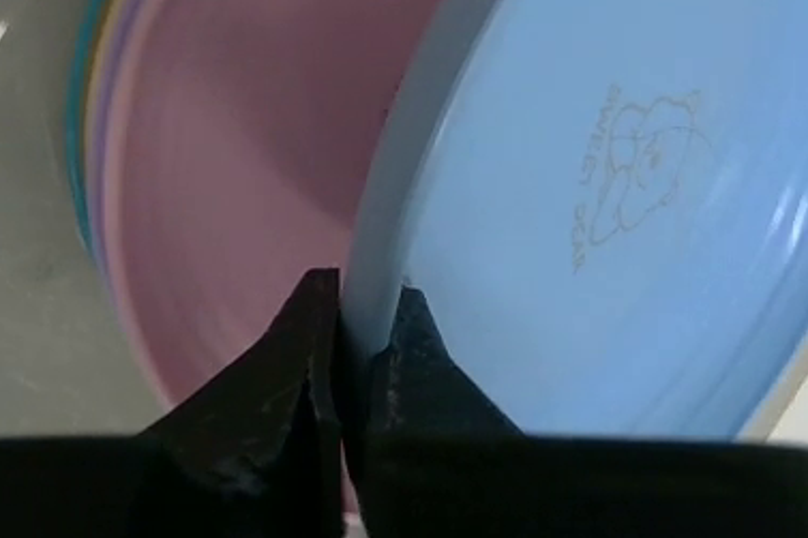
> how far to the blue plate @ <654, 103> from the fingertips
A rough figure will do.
77 millimeters.
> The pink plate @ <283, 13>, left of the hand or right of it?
Left.
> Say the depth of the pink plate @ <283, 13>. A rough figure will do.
204 millimeters.
